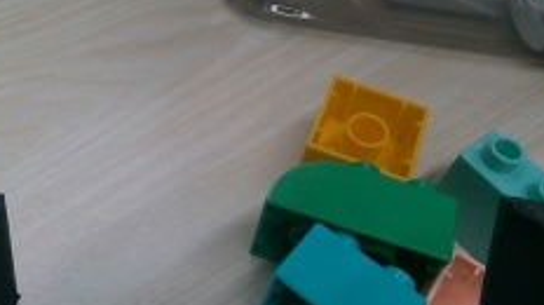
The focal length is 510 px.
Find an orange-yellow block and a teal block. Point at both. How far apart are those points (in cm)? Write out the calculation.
Orange-yellow block: at (369, 127), depth ≈ 16.1 cm
Teal block: at (345, 303), depth ≈ 11.7 cm
Gap across the image ≈ 5.0 cm
Depth gap = 16.1 - 11.7 = 4.4 cm
Straight-line distance = sqrt(gap across the image^2 + depth gap^2) = sqrt(5.0^2 + 4.4^2) = 6.7 cm
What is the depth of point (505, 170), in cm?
14.1
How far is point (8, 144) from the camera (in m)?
0.175
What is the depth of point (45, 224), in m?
0.160
